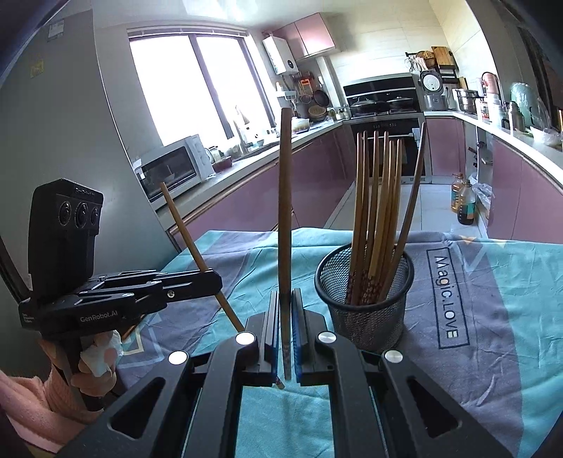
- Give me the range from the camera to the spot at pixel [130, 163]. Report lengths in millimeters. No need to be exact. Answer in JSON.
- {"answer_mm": 467}
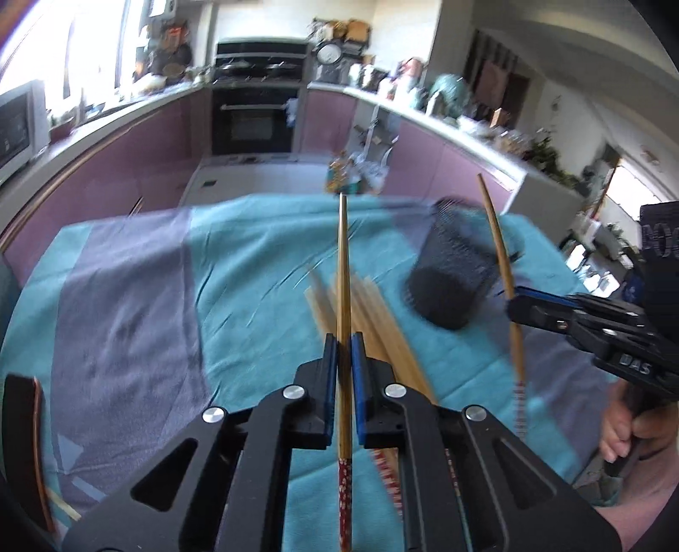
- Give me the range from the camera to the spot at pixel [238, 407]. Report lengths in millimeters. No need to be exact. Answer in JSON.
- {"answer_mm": 148}
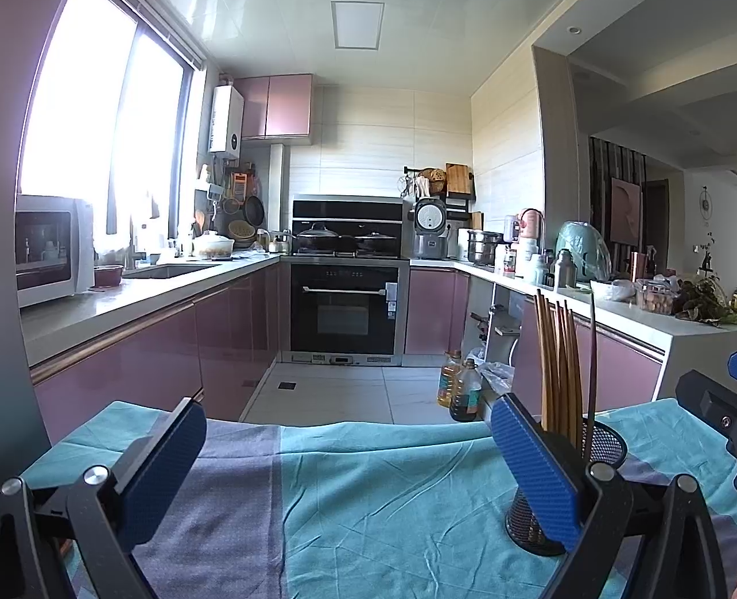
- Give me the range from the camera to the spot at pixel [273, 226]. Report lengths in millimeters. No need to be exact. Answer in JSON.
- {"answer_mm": 2781}
